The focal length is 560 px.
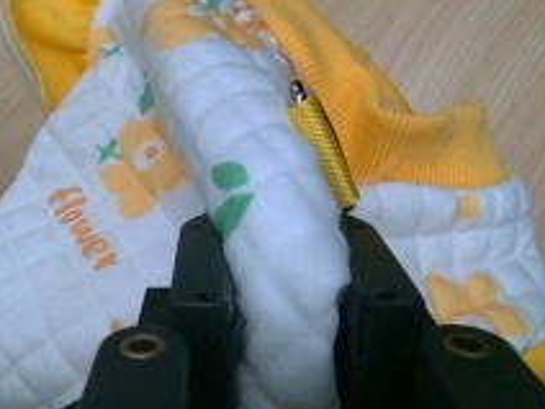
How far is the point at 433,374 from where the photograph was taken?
2.68 inches

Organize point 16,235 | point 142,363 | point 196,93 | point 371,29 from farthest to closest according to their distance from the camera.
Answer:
point 371,29 → point 16,235 → point 196,93 → point 142,363

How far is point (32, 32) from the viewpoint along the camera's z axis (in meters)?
0.17

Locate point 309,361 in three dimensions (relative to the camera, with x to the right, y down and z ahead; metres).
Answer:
(0.005, 0.023, 0.082)

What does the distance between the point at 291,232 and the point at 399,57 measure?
0.942ft

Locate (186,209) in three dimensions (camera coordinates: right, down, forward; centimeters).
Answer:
(-1.8, 0.1, 11.4)

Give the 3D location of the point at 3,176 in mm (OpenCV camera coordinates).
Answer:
(-159, -17, 316)

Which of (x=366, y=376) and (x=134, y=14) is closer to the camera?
(x=366, y=376)

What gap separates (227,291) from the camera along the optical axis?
79mm

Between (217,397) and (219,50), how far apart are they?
2.29 inches

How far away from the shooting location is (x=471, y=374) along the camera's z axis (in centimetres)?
6.7

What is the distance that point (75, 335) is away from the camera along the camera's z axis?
0.10 meters

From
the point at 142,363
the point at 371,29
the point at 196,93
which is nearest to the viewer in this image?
the point at 142,363

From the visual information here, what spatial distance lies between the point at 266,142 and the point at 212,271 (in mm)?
22

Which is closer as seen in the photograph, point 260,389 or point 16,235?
point 260,389

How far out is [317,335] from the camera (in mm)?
82

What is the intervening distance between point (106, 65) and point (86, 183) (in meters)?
0.04

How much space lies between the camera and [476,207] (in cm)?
13.3

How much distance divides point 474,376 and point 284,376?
0.089 feet

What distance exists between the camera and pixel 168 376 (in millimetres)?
64

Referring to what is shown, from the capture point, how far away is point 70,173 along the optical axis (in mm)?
129

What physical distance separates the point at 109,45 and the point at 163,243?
0.249 feet

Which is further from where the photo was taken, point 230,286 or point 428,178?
point 428,178
